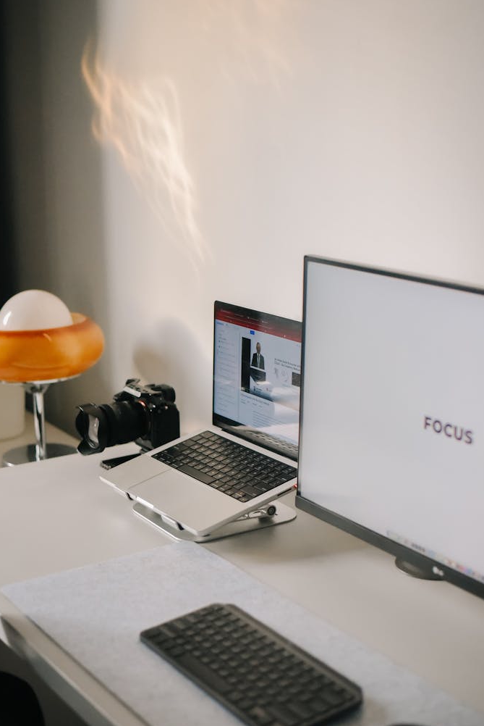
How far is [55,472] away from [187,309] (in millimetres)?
467

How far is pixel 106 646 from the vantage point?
1054 millimetres

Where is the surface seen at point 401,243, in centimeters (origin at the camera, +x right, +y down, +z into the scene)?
(24, -18, 138)

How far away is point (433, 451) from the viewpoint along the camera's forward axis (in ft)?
3.66

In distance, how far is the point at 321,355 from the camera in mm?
1260

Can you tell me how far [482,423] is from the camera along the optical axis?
3.44ft

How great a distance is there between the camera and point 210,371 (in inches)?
72.2

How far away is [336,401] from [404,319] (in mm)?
183

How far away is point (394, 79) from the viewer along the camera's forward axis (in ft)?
4.40

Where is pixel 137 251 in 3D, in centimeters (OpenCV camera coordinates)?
(-23, -24, 199)

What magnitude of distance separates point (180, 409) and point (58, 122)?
77cm

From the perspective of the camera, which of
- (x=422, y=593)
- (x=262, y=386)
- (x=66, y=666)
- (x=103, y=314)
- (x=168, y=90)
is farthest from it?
(x=103, y=314)

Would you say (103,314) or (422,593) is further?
(103,314)

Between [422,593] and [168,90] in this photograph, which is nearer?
[422,593]

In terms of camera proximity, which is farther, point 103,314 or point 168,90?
point 103,314

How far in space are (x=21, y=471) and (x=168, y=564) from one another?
1.43 feet

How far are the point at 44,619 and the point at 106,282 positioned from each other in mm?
1131

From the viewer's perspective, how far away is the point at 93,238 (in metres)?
2.13

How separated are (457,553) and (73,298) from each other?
1.38 metres

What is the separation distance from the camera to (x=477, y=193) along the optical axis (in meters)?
1.25

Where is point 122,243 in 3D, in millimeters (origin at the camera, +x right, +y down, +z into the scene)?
(-264, -265, 2033)

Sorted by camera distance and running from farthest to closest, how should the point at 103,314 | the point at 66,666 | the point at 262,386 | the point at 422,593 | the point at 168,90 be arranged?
the point at 103,314
the point at 168,90
the point at 262,386
the point at 422,593
the point at 66,666

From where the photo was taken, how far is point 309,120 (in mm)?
1500
